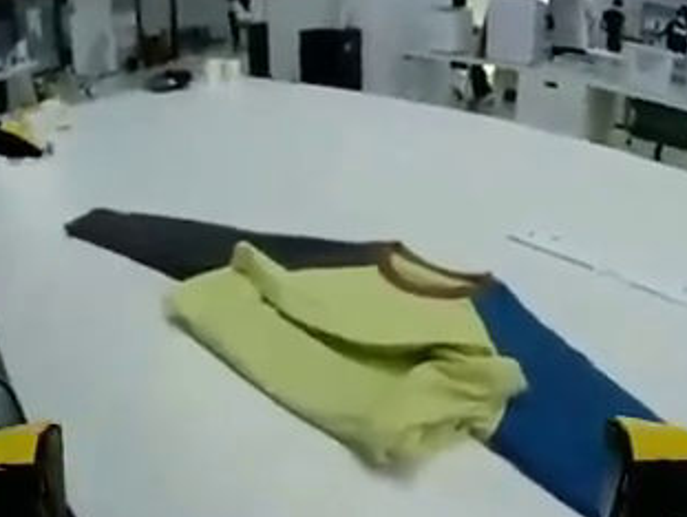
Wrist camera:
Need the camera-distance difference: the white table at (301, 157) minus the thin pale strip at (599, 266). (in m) 0.337 m
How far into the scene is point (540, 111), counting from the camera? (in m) 2.261 m
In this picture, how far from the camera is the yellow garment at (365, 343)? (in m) 0.402 m
